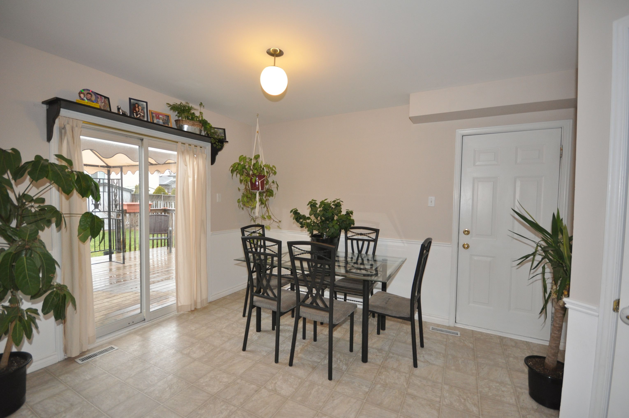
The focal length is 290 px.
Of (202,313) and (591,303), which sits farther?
(202,313)

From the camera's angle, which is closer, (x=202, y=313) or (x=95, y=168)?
(x=95, y=168)

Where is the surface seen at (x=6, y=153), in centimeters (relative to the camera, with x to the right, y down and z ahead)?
(-190, -34, 177)

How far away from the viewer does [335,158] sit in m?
3.91

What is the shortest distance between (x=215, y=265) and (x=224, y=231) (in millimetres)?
486

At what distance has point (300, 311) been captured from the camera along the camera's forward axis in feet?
7.94

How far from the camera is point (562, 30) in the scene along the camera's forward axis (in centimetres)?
193

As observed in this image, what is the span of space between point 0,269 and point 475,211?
387 centimetres

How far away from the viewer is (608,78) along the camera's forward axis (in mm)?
1327

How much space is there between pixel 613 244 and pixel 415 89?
223 cm

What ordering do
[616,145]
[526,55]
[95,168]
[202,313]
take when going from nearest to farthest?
[616,145] → [526,55] → [95,168] → [202,313]

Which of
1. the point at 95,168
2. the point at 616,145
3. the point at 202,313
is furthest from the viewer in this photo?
the point at 202,313

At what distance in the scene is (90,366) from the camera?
2.33 m

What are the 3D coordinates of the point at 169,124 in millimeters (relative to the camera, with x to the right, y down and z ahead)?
(-1627, -946, 3229)

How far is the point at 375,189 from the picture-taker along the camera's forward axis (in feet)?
12.0

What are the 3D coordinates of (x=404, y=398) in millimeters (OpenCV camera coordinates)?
(633, 1326, 2010)

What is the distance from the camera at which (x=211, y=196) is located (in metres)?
3.87

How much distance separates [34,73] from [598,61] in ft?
12.0

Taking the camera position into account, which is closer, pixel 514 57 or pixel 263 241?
pixel 514 57

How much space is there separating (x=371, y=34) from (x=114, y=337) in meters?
3.49

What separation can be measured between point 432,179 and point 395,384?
2.17 meters

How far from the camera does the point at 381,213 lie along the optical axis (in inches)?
143

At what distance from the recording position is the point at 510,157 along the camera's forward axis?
2957 mm
